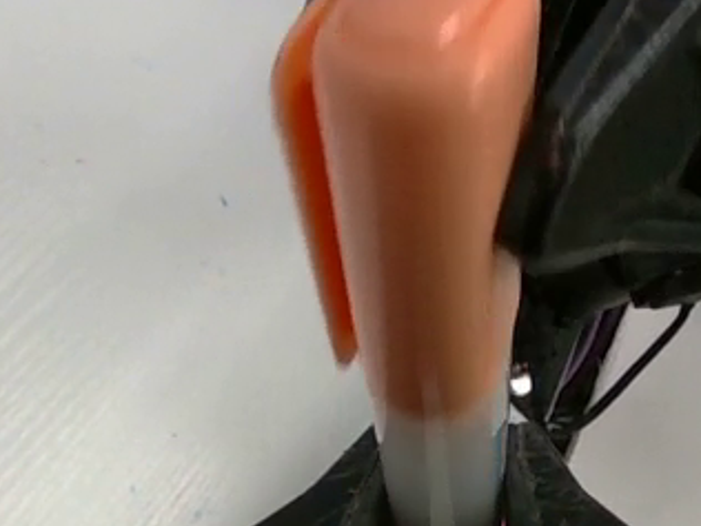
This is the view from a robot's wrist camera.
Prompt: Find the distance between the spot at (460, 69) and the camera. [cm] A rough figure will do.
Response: 7 centimeters.

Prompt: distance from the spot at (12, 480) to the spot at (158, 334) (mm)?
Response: 84 millimeters.

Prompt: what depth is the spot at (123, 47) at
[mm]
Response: 423 millimeters.

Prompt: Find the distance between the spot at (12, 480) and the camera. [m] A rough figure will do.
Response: 0.33 meters.

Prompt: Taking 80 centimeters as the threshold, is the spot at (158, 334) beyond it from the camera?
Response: No.

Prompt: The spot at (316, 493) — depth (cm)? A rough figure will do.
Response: 11 centimeters.

